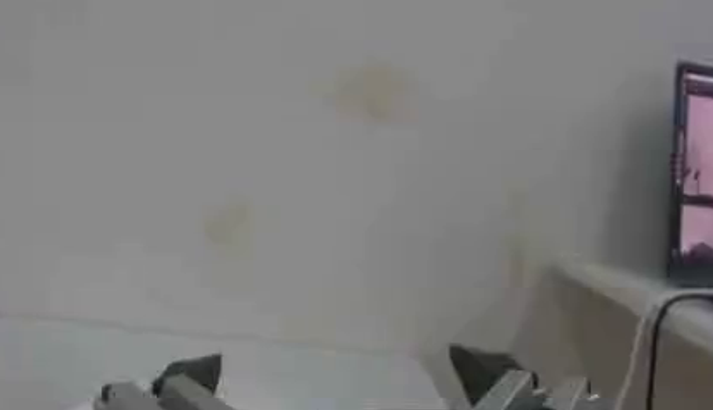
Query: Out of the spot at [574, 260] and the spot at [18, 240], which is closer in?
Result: That's the spot at [18, 240].
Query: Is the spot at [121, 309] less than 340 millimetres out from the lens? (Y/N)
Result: N
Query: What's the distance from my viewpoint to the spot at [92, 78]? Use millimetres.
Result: 614 millimetres or so.
